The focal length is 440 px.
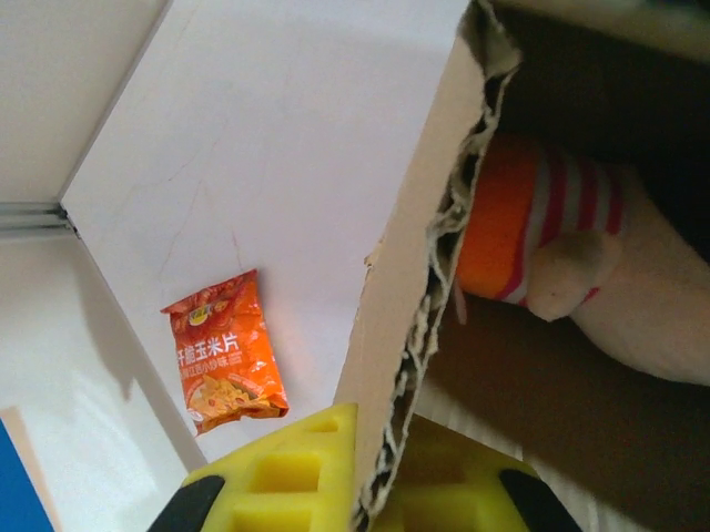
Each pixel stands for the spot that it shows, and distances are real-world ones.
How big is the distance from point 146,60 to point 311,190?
0.824ft

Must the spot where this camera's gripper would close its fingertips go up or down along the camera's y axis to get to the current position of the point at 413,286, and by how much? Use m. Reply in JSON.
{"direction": "up", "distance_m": 0.032}

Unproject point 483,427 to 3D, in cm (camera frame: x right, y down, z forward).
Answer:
(4.9, 6.2, 16.6)

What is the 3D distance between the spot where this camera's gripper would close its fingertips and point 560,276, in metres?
0.10

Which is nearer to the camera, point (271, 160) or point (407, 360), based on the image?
point (407, 360)

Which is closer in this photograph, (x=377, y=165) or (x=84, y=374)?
(x=377, y=165)

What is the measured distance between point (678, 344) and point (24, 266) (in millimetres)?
669

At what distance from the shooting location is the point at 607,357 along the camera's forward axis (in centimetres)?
20.2

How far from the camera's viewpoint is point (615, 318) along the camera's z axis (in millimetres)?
173

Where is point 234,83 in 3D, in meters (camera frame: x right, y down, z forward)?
(-0.114, -0.172, 0.409)

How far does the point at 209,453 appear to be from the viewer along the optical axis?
0.49 m

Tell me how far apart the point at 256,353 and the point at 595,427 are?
288 mm

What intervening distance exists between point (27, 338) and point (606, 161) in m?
0.60

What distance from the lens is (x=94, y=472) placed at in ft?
1.54

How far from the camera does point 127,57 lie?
48.4 cm

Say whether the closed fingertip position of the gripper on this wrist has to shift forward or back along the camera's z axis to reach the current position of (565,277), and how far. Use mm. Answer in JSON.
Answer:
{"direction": "forward", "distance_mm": 65}

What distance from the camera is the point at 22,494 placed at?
16.37 inches

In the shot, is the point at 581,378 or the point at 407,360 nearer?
the point at 407,360

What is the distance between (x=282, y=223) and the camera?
40.3cm

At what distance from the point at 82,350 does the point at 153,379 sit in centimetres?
9.4

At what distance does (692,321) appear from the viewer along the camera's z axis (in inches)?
6.02

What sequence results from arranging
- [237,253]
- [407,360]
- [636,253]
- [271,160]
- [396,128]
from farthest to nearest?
[237,253]
[271,160]
[396,128]
[636,253]
[407,360]

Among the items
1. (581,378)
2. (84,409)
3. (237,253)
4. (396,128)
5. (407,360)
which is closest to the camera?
(407,360)

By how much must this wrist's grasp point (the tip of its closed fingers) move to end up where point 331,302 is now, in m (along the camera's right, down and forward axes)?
(-0.023, -0.002, 0.294)

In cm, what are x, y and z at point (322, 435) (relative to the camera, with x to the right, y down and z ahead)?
(-0.6, 3.0, 7.6)

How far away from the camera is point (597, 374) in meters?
0.19
